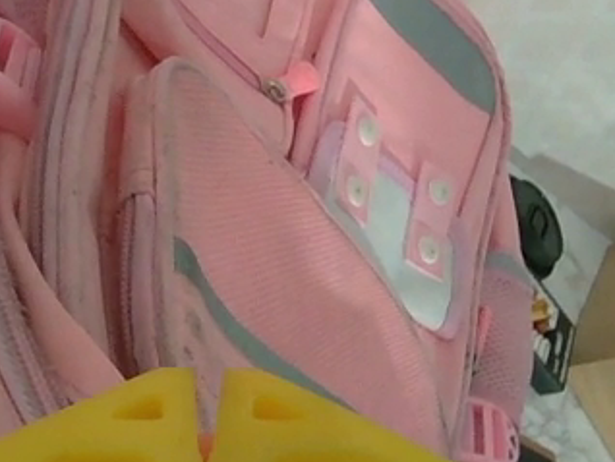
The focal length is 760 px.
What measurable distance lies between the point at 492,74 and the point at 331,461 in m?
0.39

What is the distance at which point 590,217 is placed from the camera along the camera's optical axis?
74.3cm

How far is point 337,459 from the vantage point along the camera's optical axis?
0.241 feet

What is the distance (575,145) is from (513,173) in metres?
0.05

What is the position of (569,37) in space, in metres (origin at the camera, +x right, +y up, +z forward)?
(0.181, 0.136, 0.549)

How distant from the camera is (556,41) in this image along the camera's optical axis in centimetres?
55.4

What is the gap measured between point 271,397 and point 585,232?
69.8 centimetres

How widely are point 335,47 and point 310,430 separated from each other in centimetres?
30.0

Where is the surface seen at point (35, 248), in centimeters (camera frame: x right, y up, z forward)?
(-6.3, -0.4, 17.0)

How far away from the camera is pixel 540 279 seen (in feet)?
2.05

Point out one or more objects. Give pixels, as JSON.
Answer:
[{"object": "backpack", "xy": [240, 107]}]

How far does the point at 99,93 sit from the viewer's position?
20.3cm

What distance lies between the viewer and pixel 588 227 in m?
0.75

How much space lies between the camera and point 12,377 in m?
0.14

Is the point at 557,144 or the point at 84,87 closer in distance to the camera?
the point at 84,87

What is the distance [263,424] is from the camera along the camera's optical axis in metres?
0.08
